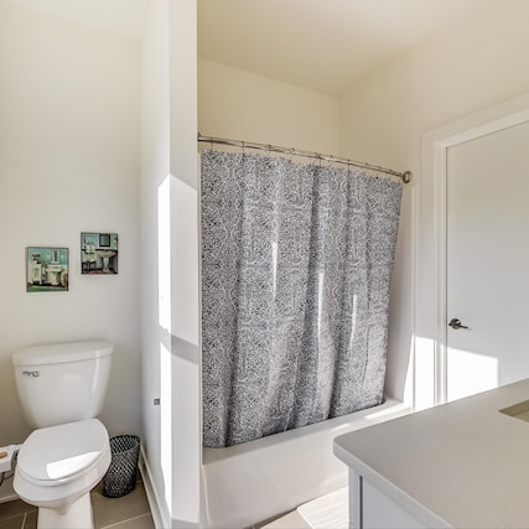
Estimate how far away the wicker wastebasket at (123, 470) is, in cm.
177.6
